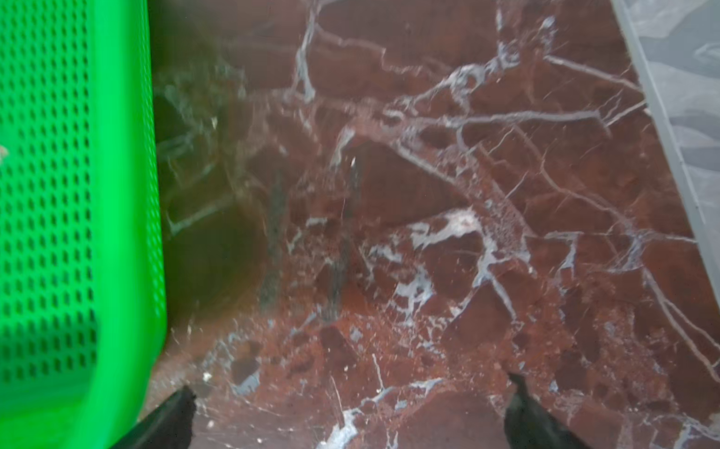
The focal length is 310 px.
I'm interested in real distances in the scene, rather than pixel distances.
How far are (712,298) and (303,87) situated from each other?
0.327m

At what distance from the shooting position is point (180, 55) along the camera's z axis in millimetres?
228

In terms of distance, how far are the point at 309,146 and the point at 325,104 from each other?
1.32 inches

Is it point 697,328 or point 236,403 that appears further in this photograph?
point 697,328

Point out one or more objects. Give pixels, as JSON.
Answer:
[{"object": "green basket", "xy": [127, 188]}]

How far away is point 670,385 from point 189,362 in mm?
312

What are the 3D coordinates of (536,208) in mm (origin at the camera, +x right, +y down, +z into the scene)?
(128, -11, 235)

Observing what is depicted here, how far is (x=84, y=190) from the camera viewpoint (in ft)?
0.643

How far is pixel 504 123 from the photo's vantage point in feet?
0.813

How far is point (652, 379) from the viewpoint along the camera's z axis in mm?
218

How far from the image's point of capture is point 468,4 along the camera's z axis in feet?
0.885

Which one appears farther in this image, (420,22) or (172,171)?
(420,22)

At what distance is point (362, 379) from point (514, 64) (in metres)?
0.254

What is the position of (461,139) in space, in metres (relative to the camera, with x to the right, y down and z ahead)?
(0.075, -0.060, 0.240)

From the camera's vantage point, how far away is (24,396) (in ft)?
0.555

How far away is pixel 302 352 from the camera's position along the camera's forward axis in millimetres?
194

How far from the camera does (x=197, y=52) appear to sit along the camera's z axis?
231mm
